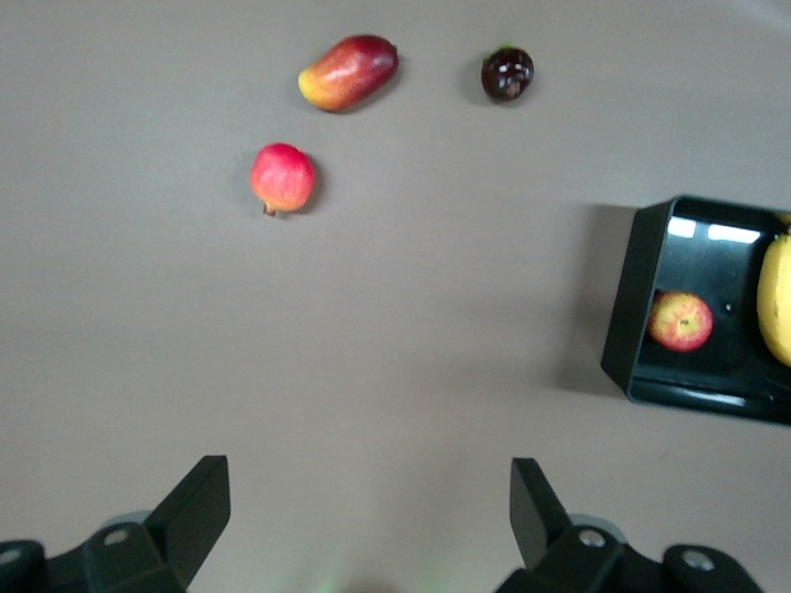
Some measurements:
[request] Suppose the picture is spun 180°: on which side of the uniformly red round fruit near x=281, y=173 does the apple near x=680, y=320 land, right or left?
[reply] left
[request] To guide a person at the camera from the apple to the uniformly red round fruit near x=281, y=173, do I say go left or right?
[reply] left
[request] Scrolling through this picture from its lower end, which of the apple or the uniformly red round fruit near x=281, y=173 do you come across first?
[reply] the apple
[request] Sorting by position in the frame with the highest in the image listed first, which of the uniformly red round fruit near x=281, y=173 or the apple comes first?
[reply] the uniformly red round fruit
